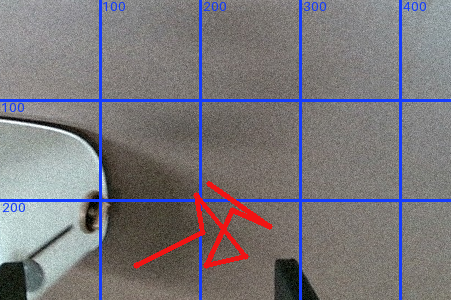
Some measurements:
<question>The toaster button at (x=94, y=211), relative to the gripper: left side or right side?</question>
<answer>Left</answer>
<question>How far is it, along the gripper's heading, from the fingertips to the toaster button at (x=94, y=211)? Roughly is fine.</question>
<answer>9 inches</answer>
